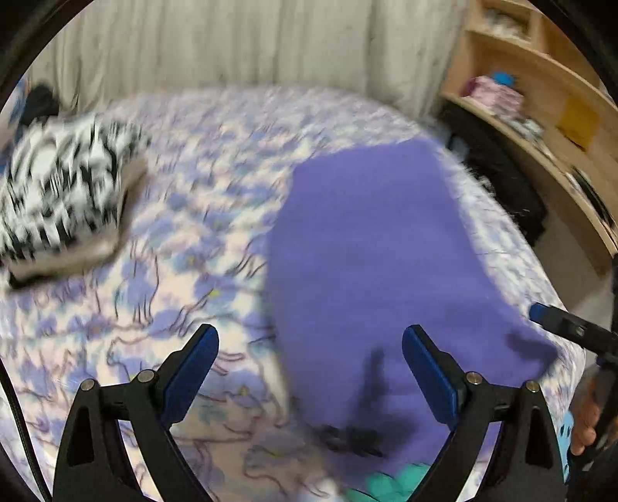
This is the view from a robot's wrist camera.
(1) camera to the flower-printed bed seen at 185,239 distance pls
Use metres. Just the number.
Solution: 0.298
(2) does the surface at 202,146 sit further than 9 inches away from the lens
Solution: yes
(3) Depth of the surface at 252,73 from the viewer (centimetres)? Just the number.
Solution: 87.3
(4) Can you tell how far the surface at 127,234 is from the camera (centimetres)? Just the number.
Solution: 28.7
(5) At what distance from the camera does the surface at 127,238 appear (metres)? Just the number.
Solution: 0.283
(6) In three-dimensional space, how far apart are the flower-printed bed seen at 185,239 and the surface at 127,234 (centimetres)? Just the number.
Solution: 10.8
